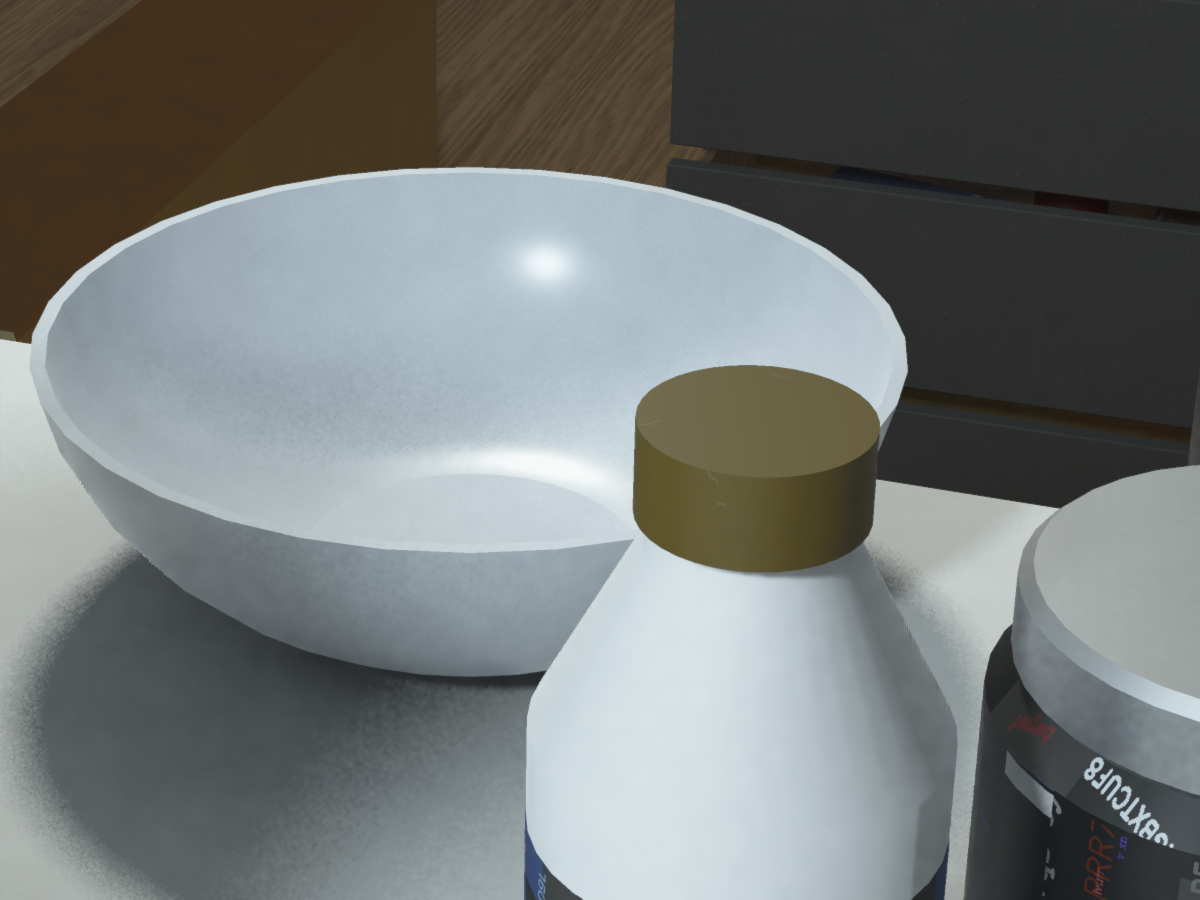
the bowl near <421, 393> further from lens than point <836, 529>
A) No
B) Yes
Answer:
B
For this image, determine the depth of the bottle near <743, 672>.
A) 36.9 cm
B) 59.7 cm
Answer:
A
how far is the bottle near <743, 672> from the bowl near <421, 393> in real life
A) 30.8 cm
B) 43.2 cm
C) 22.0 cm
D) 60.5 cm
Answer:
A
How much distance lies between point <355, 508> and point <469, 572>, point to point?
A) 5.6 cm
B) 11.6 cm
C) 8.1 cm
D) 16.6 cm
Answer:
B
